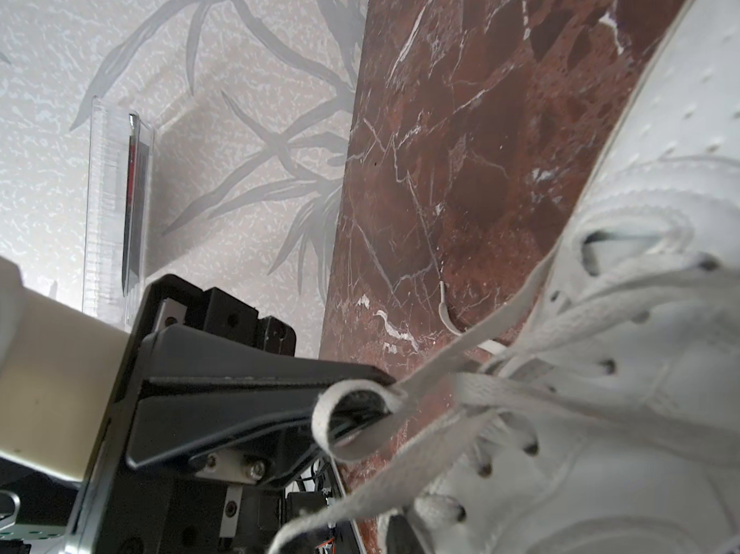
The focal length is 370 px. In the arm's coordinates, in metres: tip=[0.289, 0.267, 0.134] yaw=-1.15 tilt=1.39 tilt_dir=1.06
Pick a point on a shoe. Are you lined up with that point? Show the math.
Shoe: pixel (676, 398)
Spot straight below the gripper: (433, 528)
Offset right in the image ≈ 0.048 m
Offset up in the image ≈ 0.024 m
Image right, in the arm's axes = (cos(yaw), sin(yaw)) = (cos(-1.15), sin(-1.15)) = (0.408, -0.913)
Image up, in the arm's axes = (-sin(yaw), cos(yaw)) = (0.913, 0.408)
Move = offset right * image right + offset up * image up = 0.048 * (0.408, -0.913) + 0.024 * (0.913, 0.408) = (0.041, -0.034) m
Target = tip + move = (0.289, 0.267) + (0.041, -0.034) = (0.330, 0.233) m
Length of the move = sqrt(0.041^2 + (-0.034)^2) = 0.053 m
Lined up (within 0.02 m)? 0.053 >= 0.02, so no
